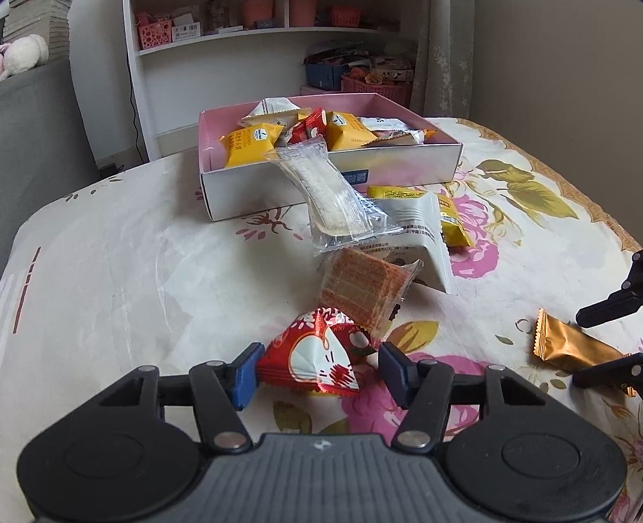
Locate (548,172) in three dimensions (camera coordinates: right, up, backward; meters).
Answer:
(0.359, 0.147, -0.384)

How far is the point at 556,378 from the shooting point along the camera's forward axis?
5.76 inches

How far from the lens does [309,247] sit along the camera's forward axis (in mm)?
233

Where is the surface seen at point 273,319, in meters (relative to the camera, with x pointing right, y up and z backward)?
(-0.029, -0.035, -0.186)

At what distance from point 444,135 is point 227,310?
278mm

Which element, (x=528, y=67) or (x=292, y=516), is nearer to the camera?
(x=292, y=516)

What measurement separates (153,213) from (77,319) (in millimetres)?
126

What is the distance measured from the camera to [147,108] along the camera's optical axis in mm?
719

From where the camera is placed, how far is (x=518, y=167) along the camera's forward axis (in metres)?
0.37

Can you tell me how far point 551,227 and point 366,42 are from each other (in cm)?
111.9

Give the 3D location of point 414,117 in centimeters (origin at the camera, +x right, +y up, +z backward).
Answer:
(11.3, 17.8, -34.3)

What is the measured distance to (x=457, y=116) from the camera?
2.979ft

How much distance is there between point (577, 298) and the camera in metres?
0.20

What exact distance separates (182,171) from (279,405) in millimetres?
281

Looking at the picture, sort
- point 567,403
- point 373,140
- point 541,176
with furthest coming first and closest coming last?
point 541,176 > point 373,140 > point 567,403

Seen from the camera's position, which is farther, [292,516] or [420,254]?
[420,254]

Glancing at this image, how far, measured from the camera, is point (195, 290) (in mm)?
200

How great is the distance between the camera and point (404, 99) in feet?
3.13

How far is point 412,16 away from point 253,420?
51.75 inches

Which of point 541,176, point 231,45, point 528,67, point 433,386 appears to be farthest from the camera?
point 231,45

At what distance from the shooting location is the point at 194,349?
0.17 m

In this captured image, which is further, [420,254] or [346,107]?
[346,107]

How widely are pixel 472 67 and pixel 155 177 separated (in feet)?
3.39
